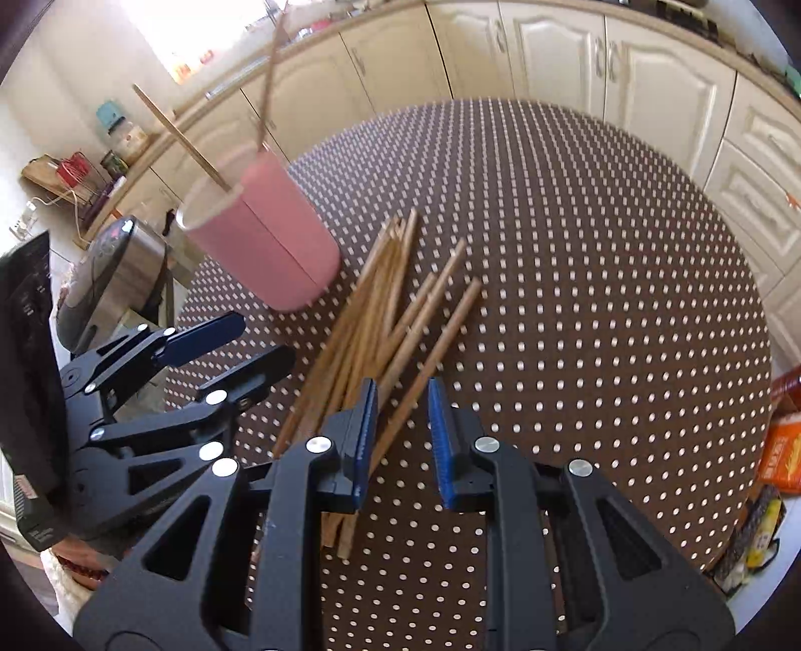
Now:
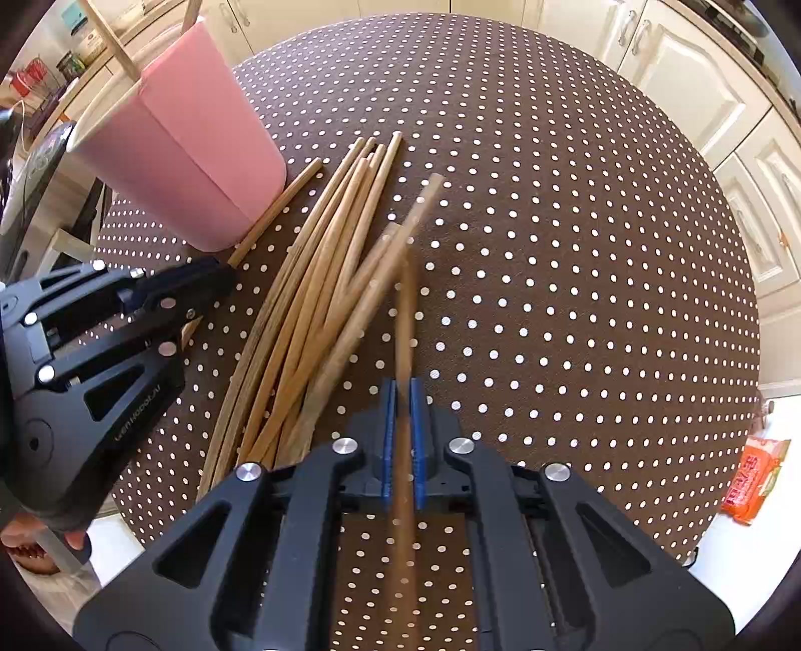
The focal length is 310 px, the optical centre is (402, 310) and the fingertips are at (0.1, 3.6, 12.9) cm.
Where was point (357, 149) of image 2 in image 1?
[387, 225]
